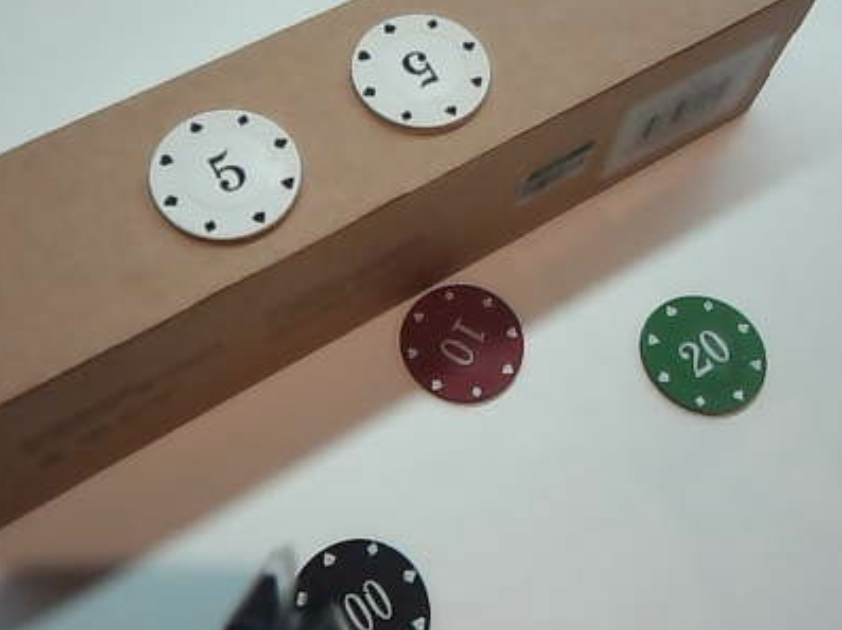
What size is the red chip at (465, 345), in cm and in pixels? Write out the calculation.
Physical size ≈ 3.8 cm
Endpoints: (406, 316), (516, 371)
Size in pixels = √((516 - 406)² + (371 - 316)²) = 123 px
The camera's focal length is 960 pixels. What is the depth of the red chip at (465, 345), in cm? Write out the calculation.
Distance = focal length · physical size / size in pixels = 960 · 3.8 / 123 = 29.7 cm
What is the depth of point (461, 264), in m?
0.308
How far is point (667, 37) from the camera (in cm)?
27.5
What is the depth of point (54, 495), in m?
0.271
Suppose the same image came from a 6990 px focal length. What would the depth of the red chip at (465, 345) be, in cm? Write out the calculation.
Distance = focal length · physical size / size in pixels = 6990 · 3.8 / 123 = 216.0 cm
